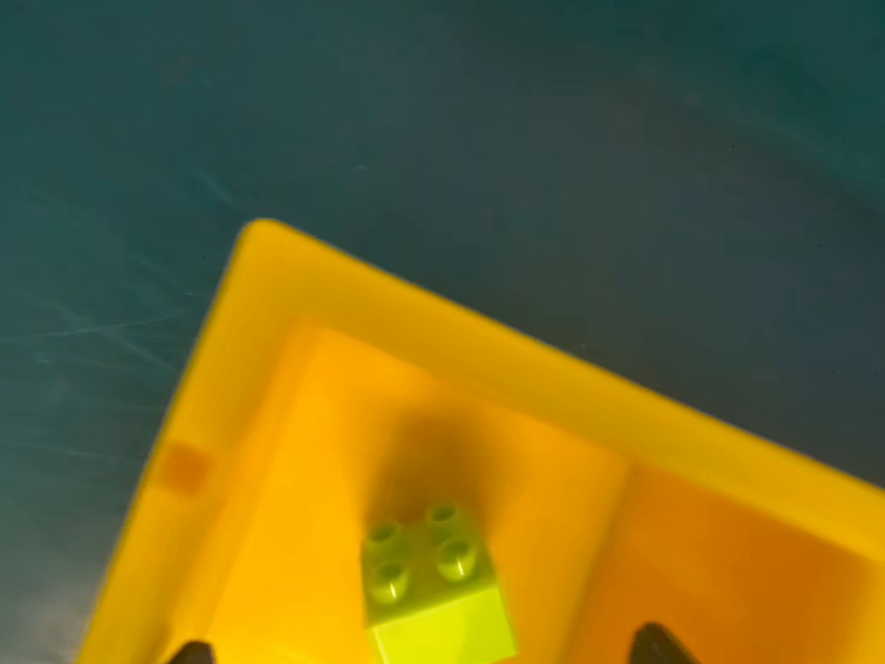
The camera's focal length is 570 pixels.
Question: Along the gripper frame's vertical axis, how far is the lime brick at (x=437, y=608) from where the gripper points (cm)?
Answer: down: 3

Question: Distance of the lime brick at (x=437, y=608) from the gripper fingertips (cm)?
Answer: 4

